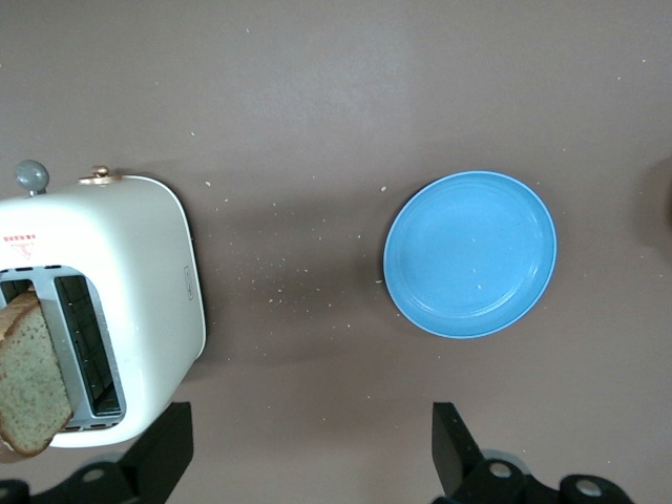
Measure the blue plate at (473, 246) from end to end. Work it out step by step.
True span ≈ 19.8 cm
Edge pixels: (384, 254), (555, 254)
Span in the image = 555 - 384 = 171 px
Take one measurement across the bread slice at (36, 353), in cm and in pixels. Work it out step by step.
True span ≈ 12.0 cm
Edge pixels: (36, 295), (36, 454)
Span in the image = 454 - 295 = 159 px
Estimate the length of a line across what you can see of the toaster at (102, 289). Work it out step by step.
True span ≈ 27.9 cm
Edge pixels: (102, 167), (102, 444)
Span in the image = 444 - 167 = 277 px
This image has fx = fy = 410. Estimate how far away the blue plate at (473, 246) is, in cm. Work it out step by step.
Distance from the camera = focal length · true span / span in the image = 410 · 19.8 / 171 = 47.5 cm
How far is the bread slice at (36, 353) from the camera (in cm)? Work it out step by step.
Distance from the camera = focal length · true span / span in the image = 410 · 12.0 / 159 = 30.9 cm
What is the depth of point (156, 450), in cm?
12.2
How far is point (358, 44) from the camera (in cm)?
42.1
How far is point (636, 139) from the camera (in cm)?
45.3
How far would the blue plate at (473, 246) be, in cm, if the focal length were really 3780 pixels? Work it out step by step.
Distance from the camera = focal length · true span / span in the image = 3780 · 19.8 / 171 = 437.7 cm
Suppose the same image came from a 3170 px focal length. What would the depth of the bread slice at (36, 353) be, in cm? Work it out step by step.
Distance from the camera = focal length · true span / span in the image = 3170 · 12.0 / 159 = 239.2 cm
